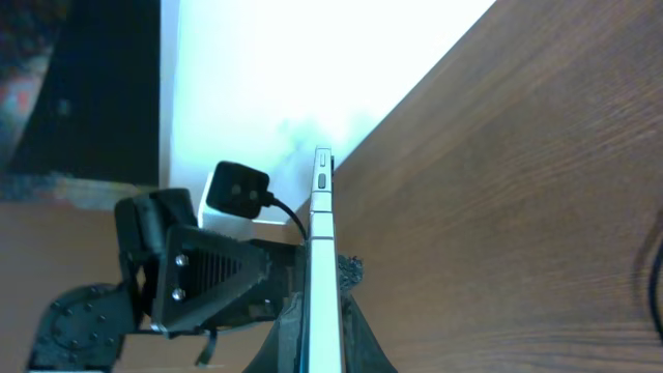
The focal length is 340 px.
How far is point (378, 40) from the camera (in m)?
0.480
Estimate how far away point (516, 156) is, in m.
0.371
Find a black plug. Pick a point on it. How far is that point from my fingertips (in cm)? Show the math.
Where the fingertips would meet: pixel (327, 309), depth ~ 9.5 cm
Black plug: pixel (238, 196), depth ~ 28.8 cm
Ahead = object depth - fingertip depth = 28.8 - 9.5 = 19.3 cm
Right of the fingertips ~ -7.7 cm
Down from the fingertips ~ -2.6 cm
Straight-line distance = sqrt(ahead**2 + right**2 + down**2) = sqrt(19.3**2 + (-7.7)**2 + (-2.6)**2) = 20.9 cm
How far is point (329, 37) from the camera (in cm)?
47.1
